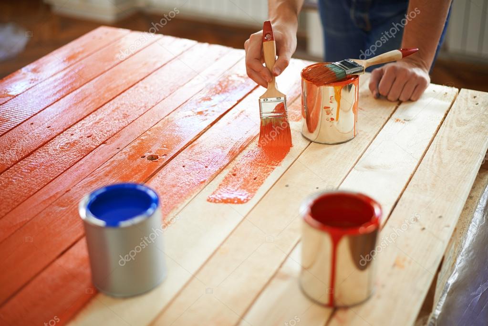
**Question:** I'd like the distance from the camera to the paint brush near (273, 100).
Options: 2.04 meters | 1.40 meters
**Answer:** 1.40 meters

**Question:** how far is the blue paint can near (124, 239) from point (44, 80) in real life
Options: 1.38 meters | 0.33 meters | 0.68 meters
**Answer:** 0.68 meters

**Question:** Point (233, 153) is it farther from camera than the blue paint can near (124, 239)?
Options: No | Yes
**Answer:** Yes

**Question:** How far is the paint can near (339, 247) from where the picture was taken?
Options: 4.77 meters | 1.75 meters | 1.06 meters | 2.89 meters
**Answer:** 1.06 meters

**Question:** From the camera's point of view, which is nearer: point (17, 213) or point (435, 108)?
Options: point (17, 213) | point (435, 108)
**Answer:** point (17, 213)

